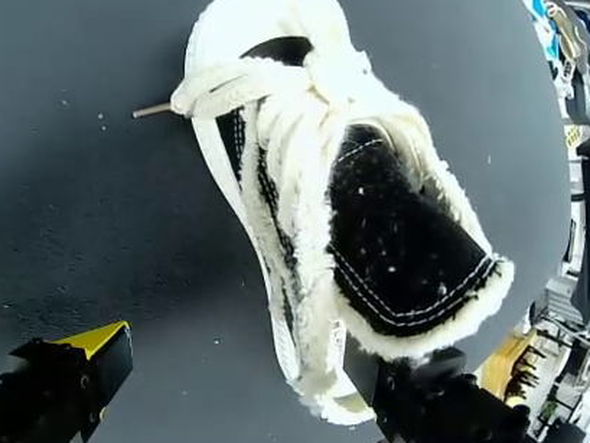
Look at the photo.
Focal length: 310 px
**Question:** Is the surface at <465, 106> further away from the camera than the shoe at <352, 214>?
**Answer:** Yes.

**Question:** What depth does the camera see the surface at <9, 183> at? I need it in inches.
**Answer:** 4.6 in.

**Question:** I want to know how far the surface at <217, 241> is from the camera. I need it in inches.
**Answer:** 6.5 in.

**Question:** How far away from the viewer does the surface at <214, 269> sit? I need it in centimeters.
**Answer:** 16.8 cm.

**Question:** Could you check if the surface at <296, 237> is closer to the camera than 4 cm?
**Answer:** No.

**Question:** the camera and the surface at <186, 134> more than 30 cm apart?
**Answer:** No.

